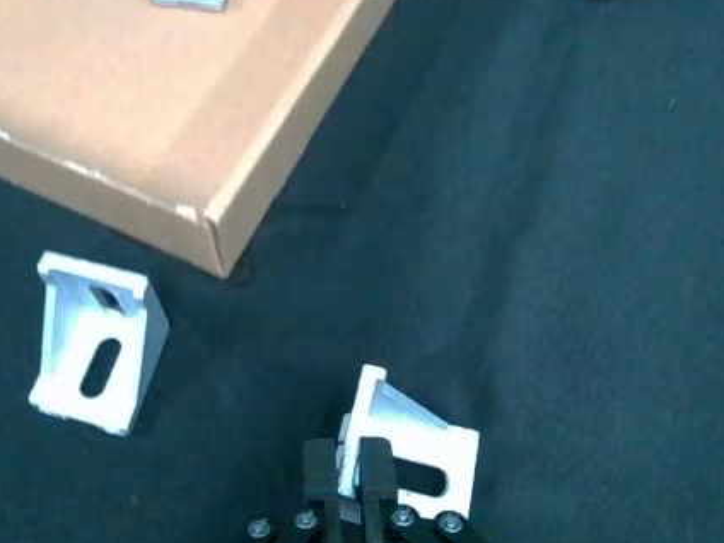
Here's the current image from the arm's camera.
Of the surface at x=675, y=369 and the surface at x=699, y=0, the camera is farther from the surface at x=699, y=0.
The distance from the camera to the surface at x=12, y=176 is 9.8 inches.
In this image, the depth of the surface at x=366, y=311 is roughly 9.6 inches.
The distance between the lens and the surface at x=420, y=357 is 9.4 inches.
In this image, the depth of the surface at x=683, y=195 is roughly 11.0 inches.
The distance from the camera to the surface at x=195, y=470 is 8.4 inches.
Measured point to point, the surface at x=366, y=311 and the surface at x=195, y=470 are 3.1 inches apart.
